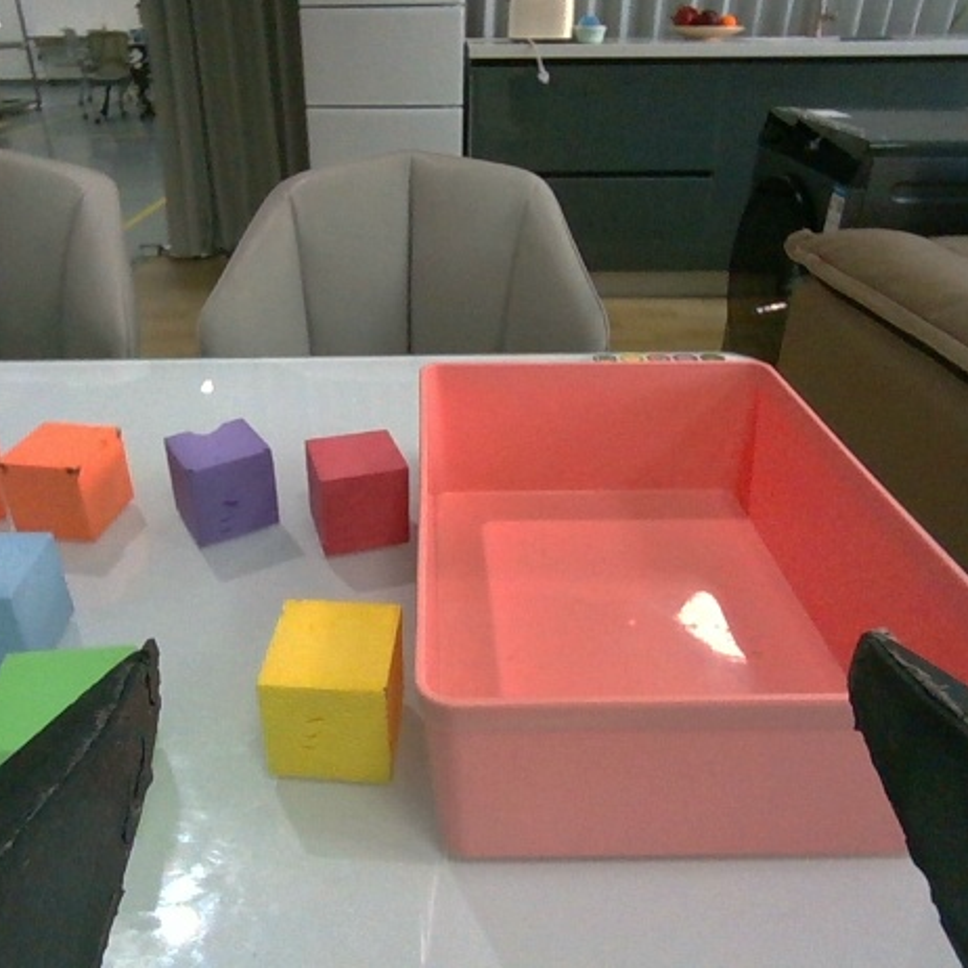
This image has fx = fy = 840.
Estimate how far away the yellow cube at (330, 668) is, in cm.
40.6
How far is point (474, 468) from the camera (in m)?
0.629
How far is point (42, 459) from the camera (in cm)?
56.6
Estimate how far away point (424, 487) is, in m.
0.451
